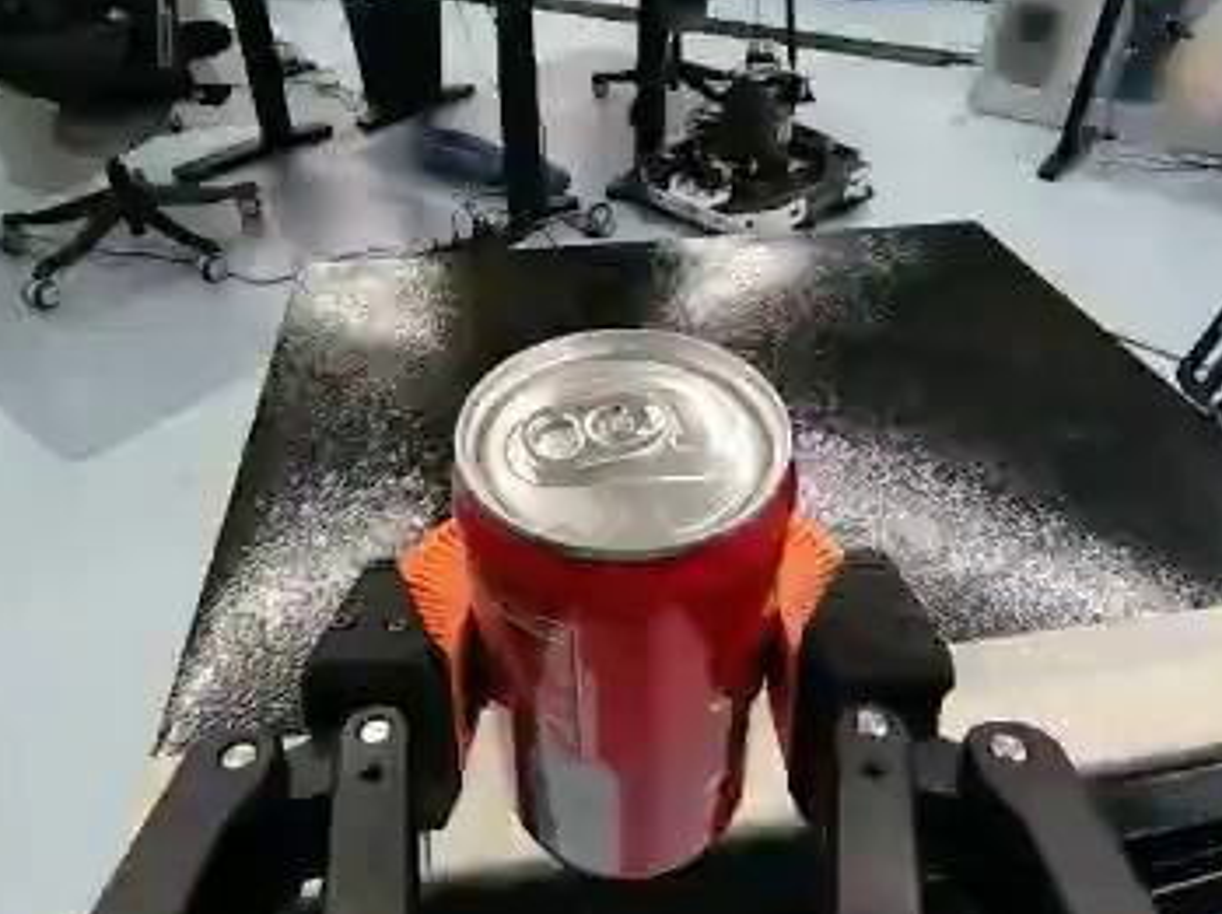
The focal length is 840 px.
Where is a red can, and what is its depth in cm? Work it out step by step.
Pixel: (618, 457)
Endpoints: (474, 604), (772, 604)
Apparent span = 772 - 474 = 298 px
Physical span ≈ 4.7 cm
Depth = focal length × physical span / apparent span = 840 × 4.7 / 298 = 13.2 cm
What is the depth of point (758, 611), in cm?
13.4
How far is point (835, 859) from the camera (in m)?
0.107
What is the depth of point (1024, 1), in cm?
313.8
